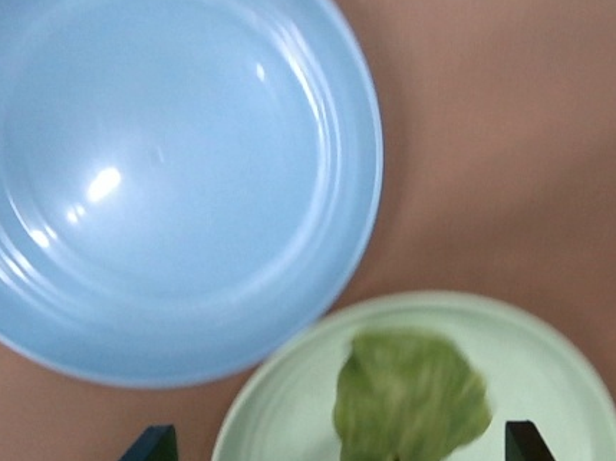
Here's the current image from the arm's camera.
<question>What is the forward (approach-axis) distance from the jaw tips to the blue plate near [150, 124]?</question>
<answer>9.1cm</answer>
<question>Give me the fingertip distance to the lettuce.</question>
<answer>9.0cm</answer>
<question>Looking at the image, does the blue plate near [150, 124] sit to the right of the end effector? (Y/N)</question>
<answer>N</answer>
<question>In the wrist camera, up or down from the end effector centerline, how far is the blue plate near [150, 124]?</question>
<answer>up: 9.5cm</answer>
